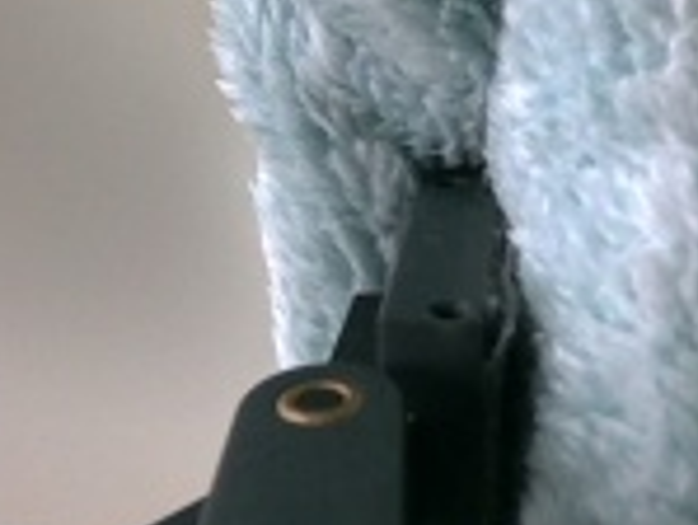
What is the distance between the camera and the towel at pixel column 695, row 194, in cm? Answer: 6.4
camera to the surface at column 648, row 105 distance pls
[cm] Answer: 6.5
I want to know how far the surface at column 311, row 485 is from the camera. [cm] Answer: 6.5
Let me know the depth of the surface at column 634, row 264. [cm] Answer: 6.7
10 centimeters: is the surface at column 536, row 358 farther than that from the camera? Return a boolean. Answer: False
